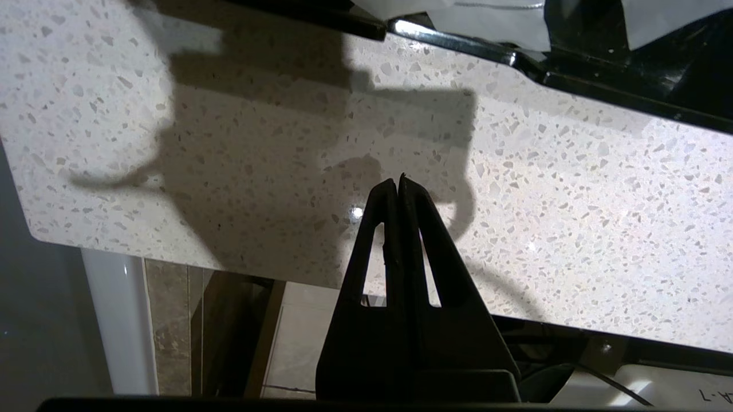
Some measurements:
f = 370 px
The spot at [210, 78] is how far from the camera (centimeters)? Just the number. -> 14.8
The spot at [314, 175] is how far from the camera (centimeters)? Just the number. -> 17.2
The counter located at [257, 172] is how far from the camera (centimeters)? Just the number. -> 17.1
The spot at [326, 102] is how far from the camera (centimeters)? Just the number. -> 15.4
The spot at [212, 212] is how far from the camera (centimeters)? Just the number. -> 18.3
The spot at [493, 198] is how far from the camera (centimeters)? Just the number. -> 17.9
